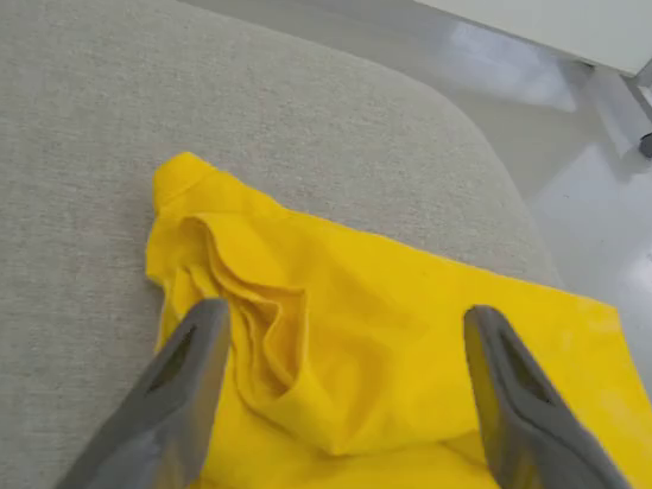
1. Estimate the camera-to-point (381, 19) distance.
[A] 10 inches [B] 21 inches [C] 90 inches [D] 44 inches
[D] 44 inches
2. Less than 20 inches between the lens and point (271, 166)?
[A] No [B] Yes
[B] Yes
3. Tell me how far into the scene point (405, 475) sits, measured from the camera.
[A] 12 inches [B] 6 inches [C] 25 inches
[B] 6 inches
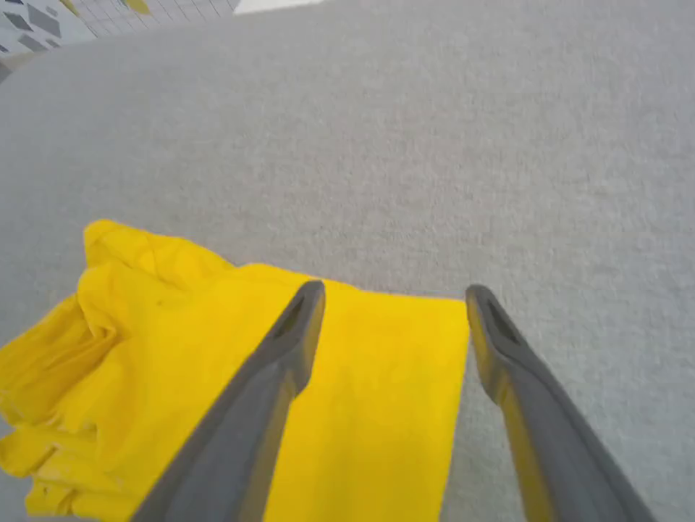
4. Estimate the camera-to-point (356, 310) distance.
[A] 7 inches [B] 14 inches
[A] 7 inches
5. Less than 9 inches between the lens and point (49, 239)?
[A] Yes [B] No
[B] No
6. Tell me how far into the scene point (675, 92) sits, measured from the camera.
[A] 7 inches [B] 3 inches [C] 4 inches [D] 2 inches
[A] 7 inches
